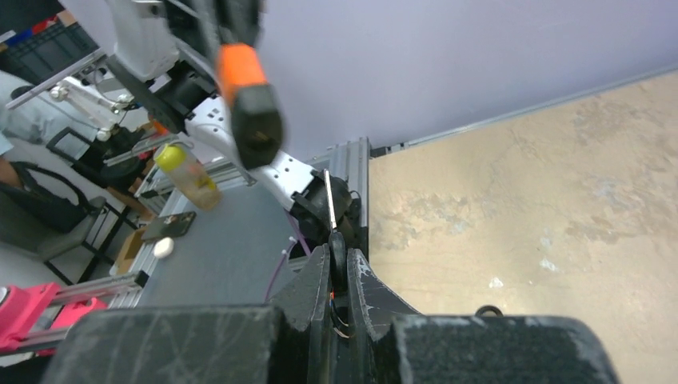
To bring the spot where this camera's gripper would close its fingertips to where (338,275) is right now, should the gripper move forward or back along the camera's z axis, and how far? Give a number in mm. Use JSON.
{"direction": "back", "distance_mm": 43}

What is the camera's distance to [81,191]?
6.990ft

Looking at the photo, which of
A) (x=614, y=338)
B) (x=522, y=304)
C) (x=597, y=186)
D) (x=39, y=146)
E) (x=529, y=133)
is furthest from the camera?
(x=39, y=146)

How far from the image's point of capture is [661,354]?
0.345 metres

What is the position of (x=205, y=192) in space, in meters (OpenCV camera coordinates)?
(-0.337, -0.011, 0.835)

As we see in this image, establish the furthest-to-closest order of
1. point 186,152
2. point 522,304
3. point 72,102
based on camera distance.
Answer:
point 72,102 → point 186,152 → point 522,304

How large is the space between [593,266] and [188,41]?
1.613ft

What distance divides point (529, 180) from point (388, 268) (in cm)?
26.7

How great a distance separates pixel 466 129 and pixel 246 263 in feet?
1.716

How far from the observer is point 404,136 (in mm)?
794

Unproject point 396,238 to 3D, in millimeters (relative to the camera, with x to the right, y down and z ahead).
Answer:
(84, 70, 578)

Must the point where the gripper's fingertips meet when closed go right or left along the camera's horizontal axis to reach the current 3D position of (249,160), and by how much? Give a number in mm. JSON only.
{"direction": "left", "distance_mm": 43}

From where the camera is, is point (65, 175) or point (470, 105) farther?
point (65, 175)

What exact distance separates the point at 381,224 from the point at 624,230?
341 millimetres

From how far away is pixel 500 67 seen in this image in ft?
2.192

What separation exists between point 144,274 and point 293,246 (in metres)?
0.365

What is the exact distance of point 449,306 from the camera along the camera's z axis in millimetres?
463

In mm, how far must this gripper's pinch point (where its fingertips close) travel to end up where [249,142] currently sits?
64

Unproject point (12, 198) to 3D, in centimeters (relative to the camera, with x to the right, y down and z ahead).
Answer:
(-184.2, 0.7, 189.7)

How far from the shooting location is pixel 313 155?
0.850 meters

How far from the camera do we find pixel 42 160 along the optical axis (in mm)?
2190

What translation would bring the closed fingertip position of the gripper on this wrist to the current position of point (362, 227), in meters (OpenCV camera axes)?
(0.032, 0.029, 0.474)

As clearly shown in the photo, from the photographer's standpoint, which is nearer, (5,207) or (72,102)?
(72,102)

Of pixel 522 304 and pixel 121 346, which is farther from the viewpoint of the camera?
pixel 522 304

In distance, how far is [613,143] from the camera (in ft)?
1.762

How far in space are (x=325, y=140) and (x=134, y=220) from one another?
92.47 inches

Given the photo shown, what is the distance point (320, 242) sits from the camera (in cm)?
53.7
